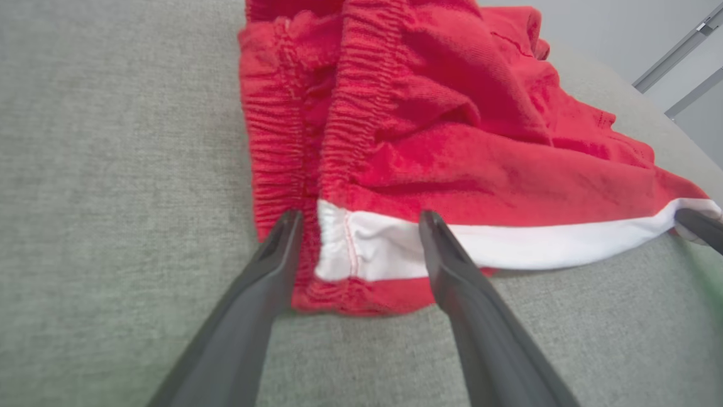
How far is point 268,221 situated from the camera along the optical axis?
0.354ft

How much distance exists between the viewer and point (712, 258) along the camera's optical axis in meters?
0.224

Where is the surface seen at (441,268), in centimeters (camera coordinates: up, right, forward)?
(-1.7, 2.1, 8.0)

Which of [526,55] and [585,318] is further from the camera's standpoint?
[526,55]

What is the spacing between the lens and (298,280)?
0.333 feet

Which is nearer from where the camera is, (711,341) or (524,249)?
(524,249)

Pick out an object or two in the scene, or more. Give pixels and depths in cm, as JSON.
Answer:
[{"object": "elastic waistband", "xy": [353, 107], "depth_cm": 10.3}]

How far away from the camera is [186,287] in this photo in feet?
0.302

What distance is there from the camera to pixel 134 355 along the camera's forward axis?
81 mm

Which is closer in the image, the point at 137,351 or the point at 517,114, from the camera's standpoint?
the point at 137,351

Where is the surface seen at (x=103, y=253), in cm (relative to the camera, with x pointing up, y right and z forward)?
(-1.5, -7.4, 8.9)

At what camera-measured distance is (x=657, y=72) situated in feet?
2.928

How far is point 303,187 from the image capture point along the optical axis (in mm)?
110

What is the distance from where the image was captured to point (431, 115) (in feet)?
0.376

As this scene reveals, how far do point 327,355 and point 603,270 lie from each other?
0.164 m

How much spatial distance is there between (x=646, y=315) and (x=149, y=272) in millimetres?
237

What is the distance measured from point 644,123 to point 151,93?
19.10 inches

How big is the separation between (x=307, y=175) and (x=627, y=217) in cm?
19.2
